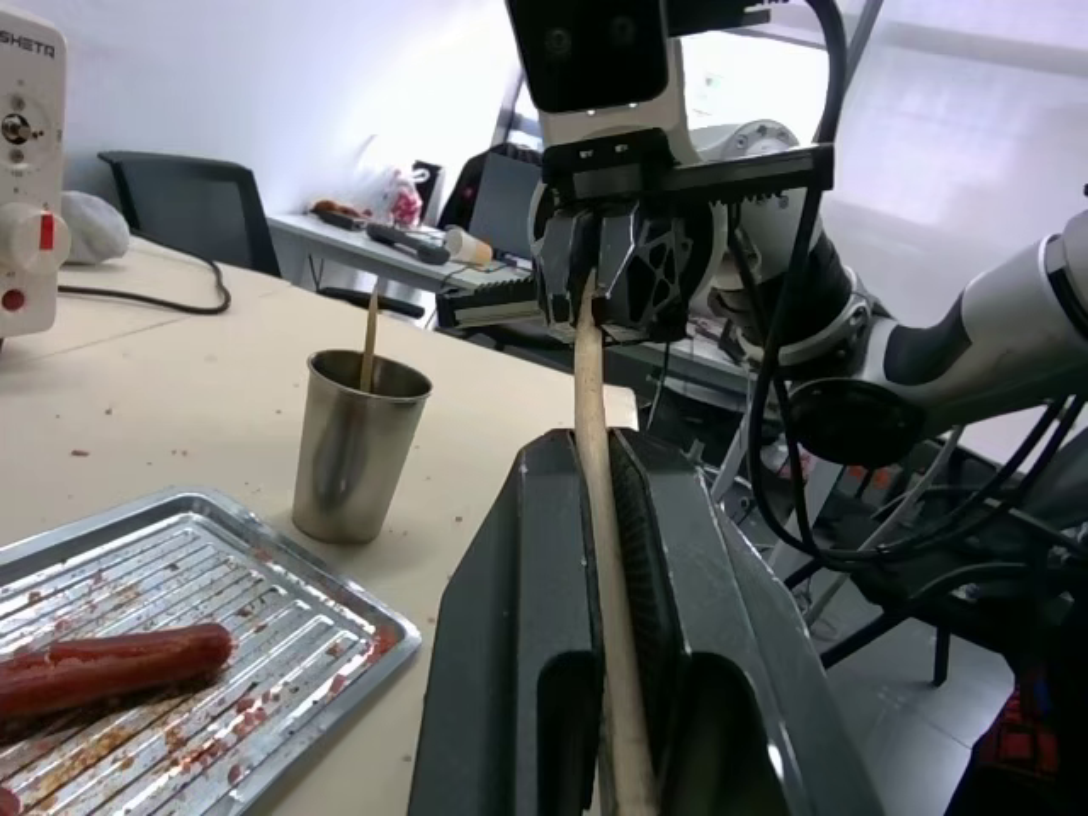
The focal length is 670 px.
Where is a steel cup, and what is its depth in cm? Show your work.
Position in the image: (357, 441)
Endpoints: (301, 442), (408, 453)
Size in pixels = √((408 − 301)² + (453 − 442)²) = 108 px
Physical size ≈ 5.3 cm
Distance = focal length × physical size / size in pixels = 670 × 5.3 / 108 = 32.9 cm
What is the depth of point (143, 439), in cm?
38.5
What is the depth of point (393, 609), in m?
0.308
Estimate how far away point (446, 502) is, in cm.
42.1
